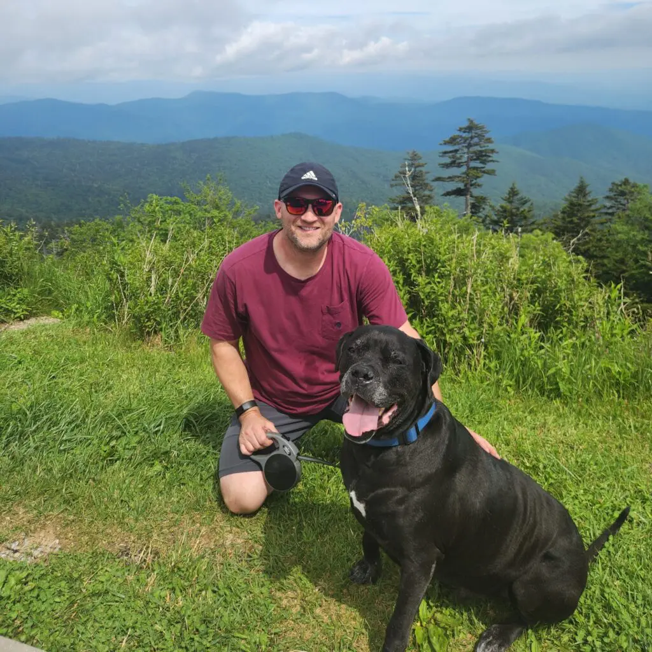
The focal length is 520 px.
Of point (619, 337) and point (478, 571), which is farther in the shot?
point (619, 337)

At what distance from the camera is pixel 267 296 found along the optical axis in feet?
10.2

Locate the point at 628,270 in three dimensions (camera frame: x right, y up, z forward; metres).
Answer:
(21.35, 3.93, 36.81)

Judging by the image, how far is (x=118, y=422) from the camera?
3.60 m

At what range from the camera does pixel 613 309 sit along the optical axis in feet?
16.9

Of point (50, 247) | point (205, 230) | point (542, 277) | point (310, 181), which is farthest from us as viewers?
point (50, 247)

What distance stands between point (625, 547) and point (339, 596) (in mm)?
1540

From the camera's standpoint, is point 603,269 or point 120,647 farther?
point 603,269

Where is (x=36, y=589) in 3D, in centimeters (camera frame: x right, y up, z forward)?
(-140, -127, 253)

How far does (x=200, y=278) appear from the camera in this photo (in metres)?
5.84

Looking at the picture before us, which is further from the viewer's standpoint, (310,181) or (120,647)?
(310,181)

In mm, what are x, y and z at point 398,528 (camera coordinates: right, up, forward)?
(298, -827, 2135)

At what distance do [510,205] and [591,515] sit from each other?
192 feet

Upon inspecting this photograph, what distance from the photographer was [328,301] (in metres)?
3.10

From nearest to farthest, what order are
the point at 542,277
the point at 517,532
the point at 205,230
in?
the point at 517,532, the point at 542,277, the point at 205,230

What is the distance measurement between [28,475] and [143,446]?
2.24 ft

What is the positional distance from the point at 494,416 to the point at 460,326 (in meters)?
1.01

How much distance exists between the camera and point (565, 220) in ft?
165

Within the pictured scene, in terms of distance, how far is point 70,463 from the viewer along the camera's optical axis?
3.31 metres

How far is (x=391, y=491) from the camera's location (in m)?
2.14

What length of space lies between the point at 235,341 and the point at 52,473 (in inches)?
54.4

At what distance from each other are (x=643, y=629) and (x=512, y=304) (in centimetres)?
332

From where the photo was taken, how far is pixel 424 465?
7.09 ft
